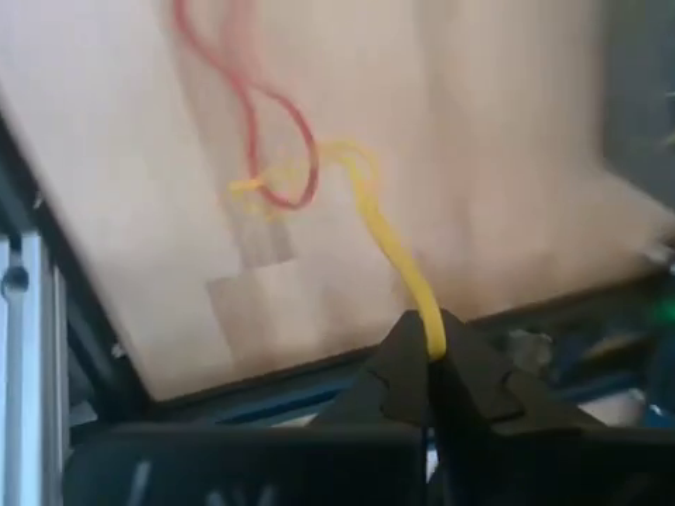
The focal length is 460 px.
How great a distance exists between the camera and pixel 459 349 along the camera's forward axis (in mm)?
78

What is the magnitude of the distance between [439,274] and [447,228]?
1.07 inches

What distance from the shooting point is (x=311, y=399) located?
249 mm

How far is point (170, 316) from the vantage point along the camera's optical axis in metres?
0.24

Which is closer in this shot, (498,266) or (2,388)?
(2,388)

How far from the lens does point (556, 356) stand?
0.741ft

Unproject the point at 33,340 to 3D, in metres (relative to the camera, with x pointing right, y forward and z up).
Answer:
(-0.125, 0.199, -0.036)

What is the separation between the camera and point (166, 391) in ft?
0.84

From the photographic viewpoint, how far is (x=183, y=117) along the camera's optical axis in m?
0.19

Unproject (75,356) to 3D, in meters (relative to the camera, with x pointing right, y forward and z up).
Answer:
(-0.127, 0.234, -0.050)

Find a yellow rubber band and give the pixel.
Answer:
(386,231)

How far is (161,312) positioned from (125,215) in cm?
5.2

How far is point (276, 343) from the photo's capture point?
25.0 cm

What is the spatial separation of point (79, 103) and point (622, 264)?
284mm

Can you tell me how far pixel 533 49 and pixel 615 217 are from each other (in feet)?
0.35

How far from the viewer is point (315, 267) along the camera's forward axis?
23.2cm

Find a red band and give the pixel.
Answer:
(280, 120)

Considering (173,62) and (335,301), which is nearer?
(173,62)
